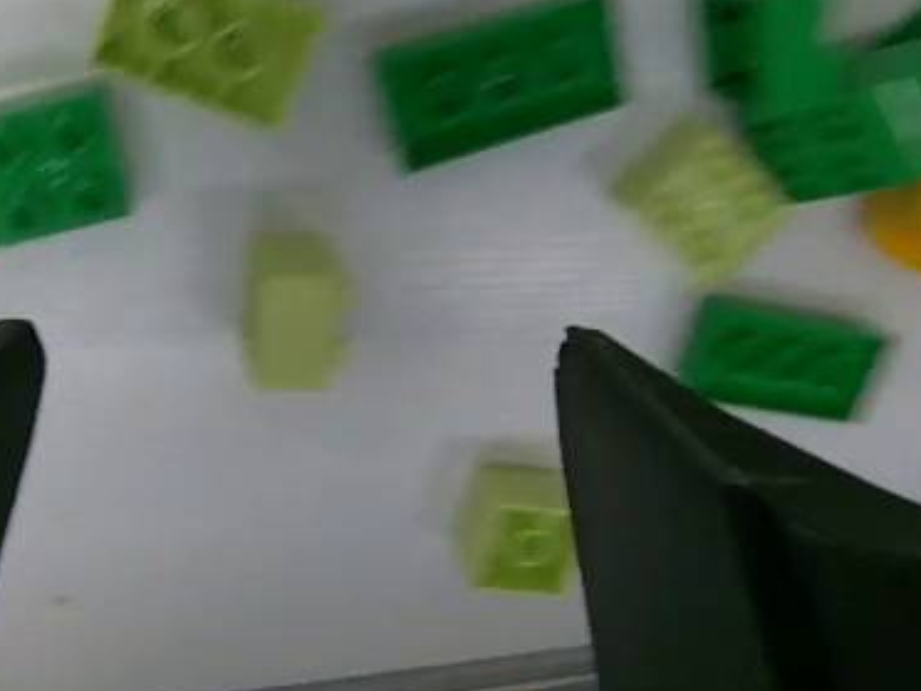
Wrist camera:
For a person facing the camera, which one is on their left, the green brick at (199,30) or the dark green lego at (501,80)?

the dark green lego

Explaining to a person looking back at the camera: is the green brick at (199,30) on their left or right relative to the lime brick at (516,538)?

right

